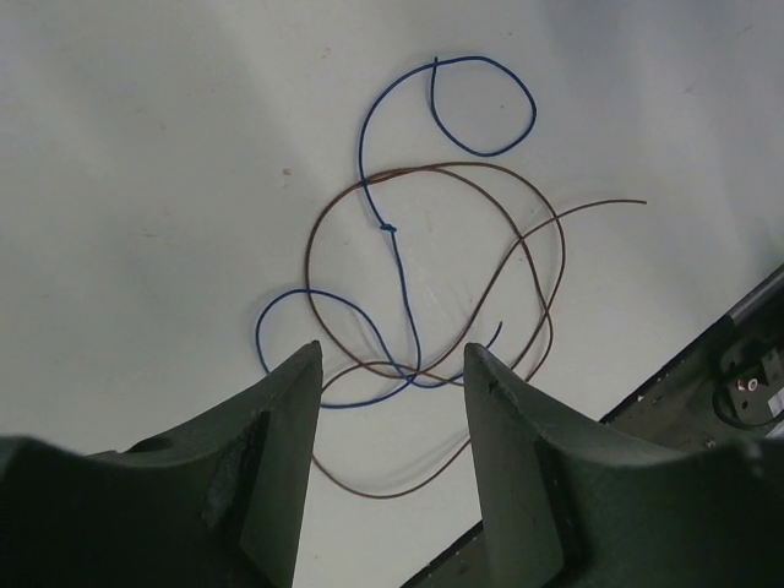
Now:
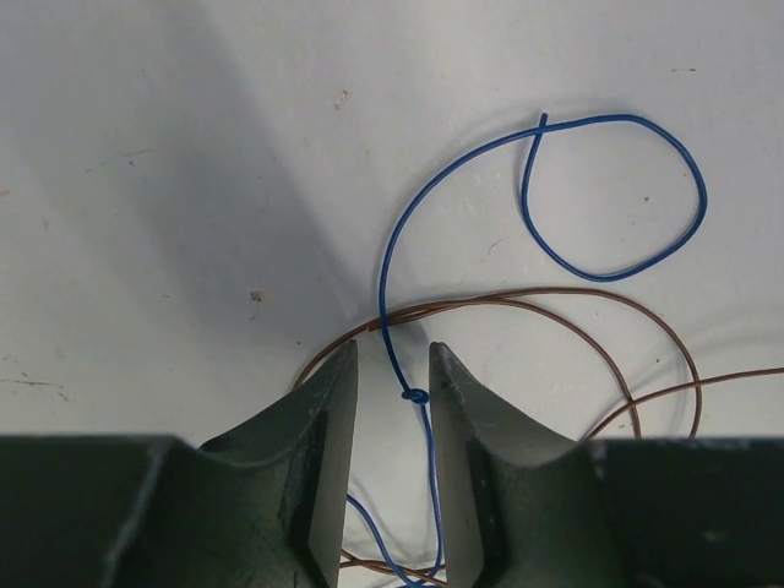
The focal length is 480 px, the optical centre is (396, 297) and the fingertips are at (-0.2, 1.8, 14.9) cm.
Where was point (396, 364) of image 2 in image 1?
[374, 207]
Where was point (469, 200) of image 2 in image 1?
[402, 108]
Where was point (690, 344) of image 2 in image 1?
[549, 198]
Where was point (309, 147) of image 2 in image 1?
[310, 79]
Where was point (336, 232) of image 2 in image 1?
[330, 128]
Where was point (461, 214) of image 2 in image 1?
[399, 117]
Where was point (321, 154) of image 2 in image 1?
[317, 83]
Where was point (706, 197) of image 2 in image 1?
[535, 105]
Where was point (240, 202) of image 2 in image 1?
[274, 113]
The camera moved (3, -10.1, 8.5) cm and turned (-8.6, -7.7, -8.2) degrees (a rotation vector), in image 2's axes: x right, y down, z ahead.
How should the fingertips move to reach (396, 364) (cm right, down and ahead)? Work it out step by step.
In image 1: (374, 207)
Lens distortion: small
With the camera's turn undone = (374, 207) rotated by (8.6, 7.7, 8.2) degrees = (458, 132)
Shift in y = 132 - 364 = -232 px
Pixels from centre = 132 - 297 = -165 px
Depth = (focal length * move down - pixels from centre * move ahead) / shift = (480 * (-10.1) - (-165) * 8.5) / (-232) = (-4848 - (-1402.5)) / (-232) = -3445.5 / (-232) = 14.9 cm
Right of the camera = (x - centre x) * depth / focal length = (396 - 396) * 14.9 / 480 = 0.0 cm
Down from the camera = (y - centre y) * depth / focal length = (364 - 297) * 14.9 / 480 = 2.1 cm
Offset = (right, down, depth) - fingertips = (0.0, 2.1, 14.9) - (-0.2, 1.8, 14.9) = (0.2, 0.3, 0.0) cm
Would closing now pinch that exact spot? yes
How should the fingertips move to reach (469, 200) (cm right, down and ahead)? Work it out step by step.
In image 1: (402, 108)
Lens distortion: small
With the camera's turn undone = (402, 108) rotated by (8.6, 7.7, 8.2) degrees = (505, 23)
Shift in y = 23 - 200 = -177 px
Pixels from centre = 23 - 297 = -274 px
Depth = (focal length * move down - pixels from centre * move ahead) / shift = (480 * (-10.1) - (-274) * 8.5) / (-177) = (-4848 - (-2329)) / (-177) = -2519 / (-177) = 14.2 cm
Right of the camera = (x - centre x) * depth / focal length = (469 - 396) * 14.2 / 480 = 2.2 cm
Down from the camera = (y - centre y) * depth / focal length = (200 - 297) * 14.2 / 480 = -2.9 cm
Offset = (right, down, depth) - fingertips = (2.2, -2.9, 14.2) - (-0.2, 1.8, 14.9) = (2.4, -4.7, -0.7) cm
Would closing now pinch that exact spot? no
